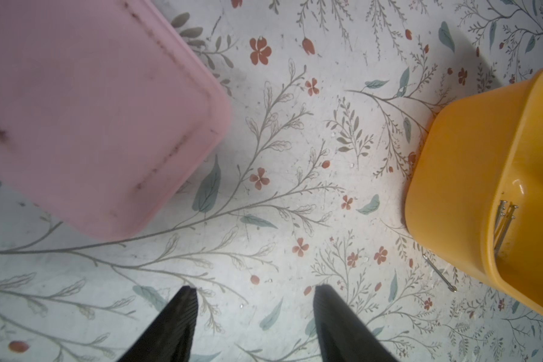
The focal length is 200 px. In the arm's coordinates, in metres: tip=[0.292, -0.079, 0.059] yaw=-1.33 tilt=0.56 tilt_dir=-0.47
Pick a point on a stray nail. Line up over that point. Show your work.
Stray nail: at (438, 272)
Spot straight below the gripper: (227, 256)
Offset right in the image ~ 0.244 m
Offset up in the image ~ -0.056 m
Image right, in the arm's axes = (cos(yaw), sin(yaw)) = (cos(-1.33), sin(-1.33)) = (0.238, -0.971)
Image up, in the arm's axes = (-sin(yaw), cos(yaw)) = (0.971, 0.238)
Move = offset right * image right + offset up * image up = 0.244 * (0.238, -0.971) + (-0.056) * (0.971, 0.238) = (0.004, -0.250) m
New position = tip + move = (0.292, -0.079) + (0.004, -0.250) = (0.296, -0.329) m
Distance to move = sqrt(0.004**2 + (-0.250)**2) = 0.250 m
Lined up to begin with (within 0.02 m)? 0.250 >= 0.02, so no
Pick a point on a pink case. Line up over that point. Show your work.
Pink case: at (73, 109)
Spot straight below the gripper: (227, 256)
Offset right in the image ~ -0.068 m
Offset up in the image ~ 0.078 m
Image right, in the arm's axes = (cos(yaw), sin(yaw)) = (cos(-1.33), sin(-1.33)) = (0.238, -0.971)
Image up, in the arm's axes = (-sin(yaw), cos(yaw)) = (0.971, 0.238)
Move = offset right * image right + offset up * image up = -0.068 * (0.238, -0.971) + 0.078 * (0.971, 0.238) = (0.060, 0.085) m
New position = tip + move = (0.292, -0.079) + (0.060, 0.085) = (0.352, 0.006) m
Distance to move = sqrt(0.060**2 + 0.085**2) = 0.104 m
Lined up to begin with (within 0.02 m)? 0.104 >= 0.02, so no
